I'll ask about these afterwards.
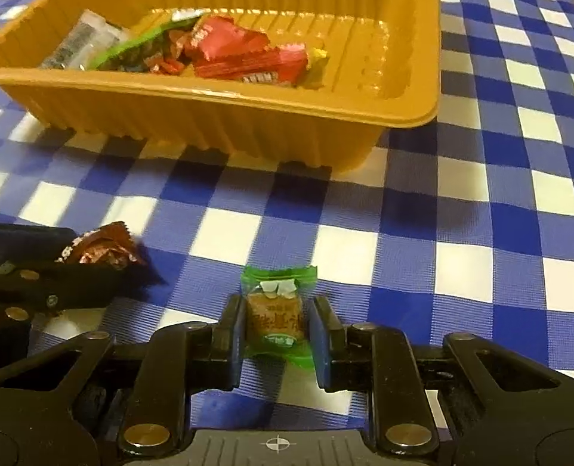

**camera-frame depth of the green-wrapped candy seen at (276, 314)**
Roughly 143 millimetres from the viewpoint.

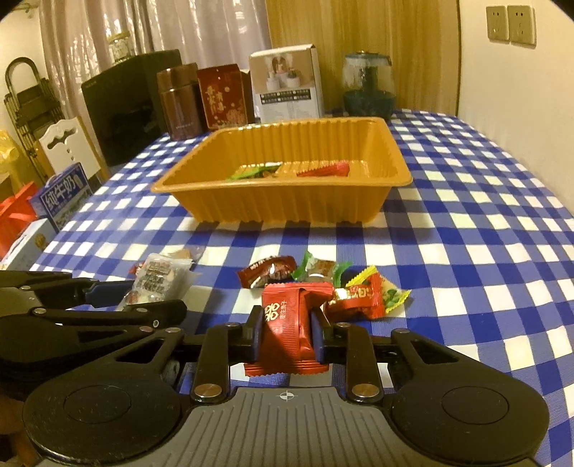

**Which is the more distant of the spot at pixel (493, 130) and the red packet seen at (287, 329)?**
The spot at pixel (493, 130) is further away.

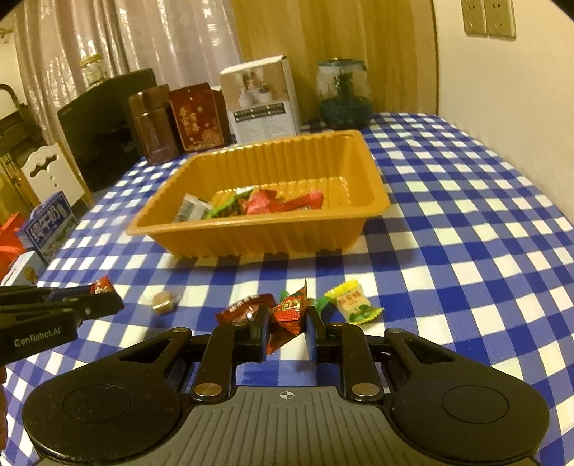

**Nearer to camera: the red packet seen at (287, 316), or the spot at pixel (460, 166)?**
The red packet seen at (287, 316) is nearer.

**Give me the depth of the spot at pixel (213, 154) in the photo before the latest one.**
Roughly 385 millimetres from the viewpoint.

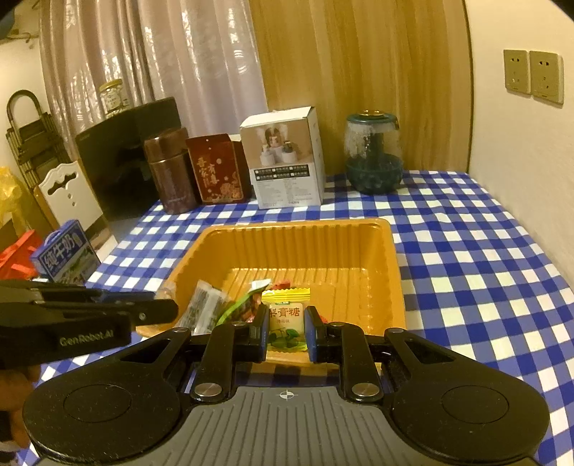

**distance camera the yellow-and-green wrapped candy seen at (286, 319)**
The depth is 139 millimetres.

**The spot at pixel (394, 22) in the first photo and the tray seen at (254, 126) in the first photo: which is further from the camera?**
The spot at pixel (394, 22) in the first photo is the more distant one.

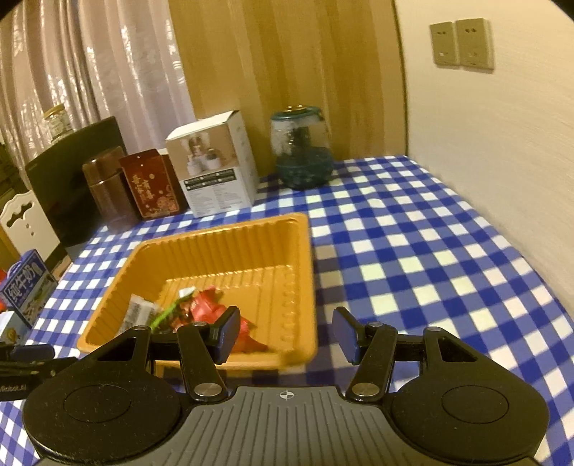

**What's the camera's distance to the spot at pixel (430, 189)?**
Roughly 473 millimetres.

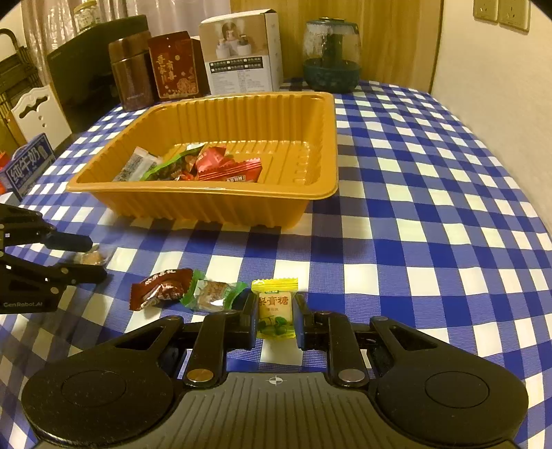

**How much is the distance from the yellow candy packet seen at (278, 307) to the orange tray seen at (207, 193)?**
Approximately 94 millimetres.

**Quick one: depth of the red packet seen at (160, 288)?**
It's about 180 millimetres away.

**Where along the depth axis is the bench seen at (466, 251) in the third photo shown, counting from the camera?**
Around 239 millimetres.

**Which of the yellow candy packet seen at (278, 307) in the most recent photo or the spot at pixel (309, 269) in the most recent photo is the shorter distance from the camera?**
That's the yellow candy packet seen at (278, 307) in the most recent photo.

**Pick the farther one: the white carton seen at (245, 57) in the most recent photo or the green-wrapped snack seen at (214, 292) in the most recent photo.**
I think the white carton.

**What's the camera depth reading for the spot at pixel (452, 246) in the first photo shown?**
197 millimetres, roughly.

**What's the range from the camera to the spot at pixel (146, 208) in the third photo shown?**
The spot at pixel (146, 208) in the third photo shown sits about 295 millimetres away.

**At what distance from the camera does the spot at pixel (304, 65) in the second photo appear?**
Depth: 454 millimetres.

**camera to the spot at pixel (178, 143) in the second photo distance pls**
The camera is 592 millimetres from the spot at pixel (178, 143) in the second photo.

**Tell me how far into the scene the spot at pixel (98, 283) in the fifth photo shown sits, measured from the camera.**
Looks like 421 millimetres.

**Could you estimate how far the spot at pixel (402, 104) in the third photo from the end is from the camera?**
Around 517 millimetres.

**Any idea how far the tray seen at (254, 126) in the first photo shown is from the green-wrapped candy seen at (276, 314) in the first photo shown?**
Approximately 97 millimetres.

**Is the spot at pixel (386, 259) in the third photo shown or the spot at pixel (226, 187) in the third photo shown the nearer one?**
It's the spot at pixel (386, 259) in the third photo shown.

